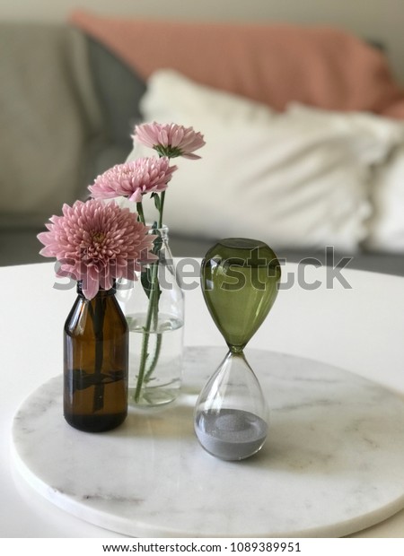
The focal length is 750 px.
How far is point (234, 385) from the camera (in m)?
0.667
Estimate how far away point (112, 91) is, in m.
1.923
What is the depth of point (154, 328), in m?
0.756
